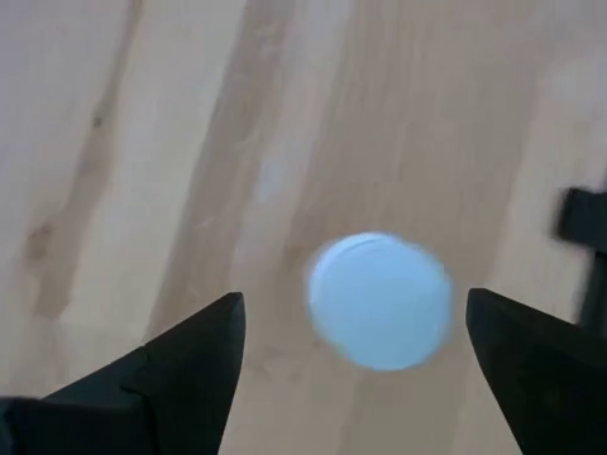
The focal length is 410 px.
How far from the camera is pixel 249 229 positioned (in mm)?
184

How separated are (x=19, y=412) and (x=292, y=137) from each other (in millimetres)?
162

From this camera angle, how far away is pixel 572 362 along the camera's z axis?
66mm

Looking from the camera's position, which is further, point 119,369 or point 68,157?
point 68,157

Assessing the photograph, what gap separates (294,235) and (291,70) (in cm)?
7.6

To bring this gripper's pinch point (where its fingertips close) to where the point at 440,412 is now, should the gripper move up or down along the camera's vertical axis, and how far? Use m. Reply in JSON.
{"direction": "down", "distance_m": 0.066}

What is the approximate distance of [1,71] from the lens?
17.8 centimetres

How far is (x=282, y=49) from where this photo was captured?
18.8cm

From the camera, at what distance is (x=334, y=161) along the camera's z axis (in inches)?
7.40

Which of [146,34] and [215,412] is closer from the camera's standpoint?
[215,412]

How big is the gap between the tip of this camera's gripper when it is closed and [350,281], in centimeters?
0.8

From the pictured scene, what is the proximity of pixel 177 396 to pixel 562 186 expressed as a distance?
0.661ft

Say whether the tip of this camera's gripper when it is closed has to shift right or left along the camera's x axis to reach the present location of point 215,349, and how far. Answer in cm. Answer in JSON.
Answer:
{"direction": "left", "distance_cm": 3.1}

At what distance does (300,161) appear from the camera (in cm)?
18.7

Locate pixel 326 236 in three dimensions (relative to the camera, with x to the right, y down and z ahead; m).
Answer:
(0.011, 0.004, 0.186)

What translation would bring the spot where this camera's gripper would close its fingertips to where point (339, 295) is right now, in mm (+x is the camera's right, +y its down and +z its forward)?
(-3, -1, 6)

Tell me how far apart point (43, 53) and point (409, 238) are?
7.12 inches

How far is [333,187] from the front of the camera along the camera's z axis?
18.7 centimetres

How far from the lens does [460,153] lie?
0.193 m

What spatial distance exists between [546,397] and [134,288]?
15.8 cm

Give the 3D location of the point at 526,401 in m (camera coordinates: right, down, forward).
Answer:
(0.045, 0.035, 0.079)

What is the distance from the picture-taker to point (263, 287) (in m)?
0.183

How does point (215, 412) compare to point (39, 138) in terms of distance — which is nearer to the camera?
point (215, 412)

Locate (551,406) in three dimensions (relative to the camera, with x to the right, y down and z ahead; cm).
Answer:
(4.5, 3.2, 7.2)

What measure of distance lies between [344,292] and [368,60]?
0.125 meters
